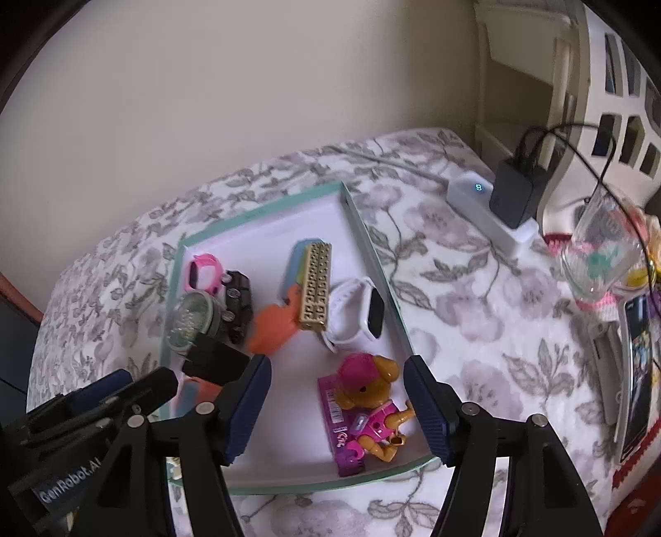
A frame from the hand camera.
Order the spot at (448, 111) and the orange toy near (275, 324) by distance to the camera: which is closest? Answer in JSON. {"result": "orange toy near (275, 324)"}
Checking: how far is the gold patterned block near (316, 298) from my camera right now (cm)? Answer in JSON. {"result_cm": 20}
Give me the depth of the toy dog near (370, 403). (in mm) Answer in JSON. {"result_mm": 157}
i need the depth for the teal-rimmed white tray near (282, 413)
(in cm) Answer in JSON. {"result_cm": 19}
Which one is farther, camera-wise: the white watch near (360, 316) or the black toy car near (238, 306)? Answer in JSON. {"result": "black toy car"}
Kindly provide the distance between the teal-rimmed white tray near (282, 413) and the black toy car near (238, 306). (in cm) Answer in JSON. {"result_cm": 10}
